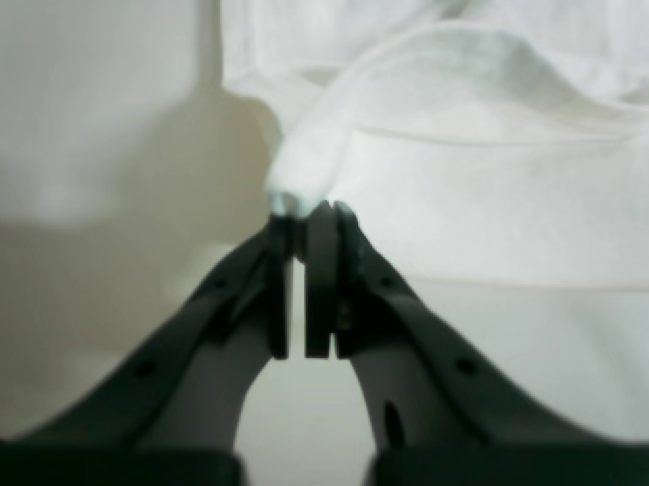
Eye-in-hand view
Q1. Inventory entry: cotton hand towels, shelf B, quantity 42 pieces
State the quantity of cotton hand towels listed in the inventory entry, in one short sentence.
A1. The entry lists 42 pieces.

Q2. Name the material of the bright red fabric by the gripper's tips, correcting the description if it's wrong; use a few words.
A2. The fabric is white, not red.

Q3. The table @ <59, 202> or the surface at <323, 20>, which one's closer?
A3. Looks like the surface at <323, 20>.

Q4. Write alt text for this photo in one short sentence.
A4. A black gripper holds a pale cloth above a light surface.

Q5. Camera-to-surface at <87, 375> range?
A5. Looks like 22.3cm.

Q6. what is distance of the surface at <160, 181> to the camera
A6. Roughly 20.2cm from the viewpoint.

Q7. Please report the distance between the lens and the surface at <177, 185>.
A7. Roughly 19.9cm.

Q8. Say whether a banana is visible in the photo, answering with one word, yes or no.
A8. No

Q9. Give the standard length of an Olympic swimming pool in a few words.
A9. 50 metres

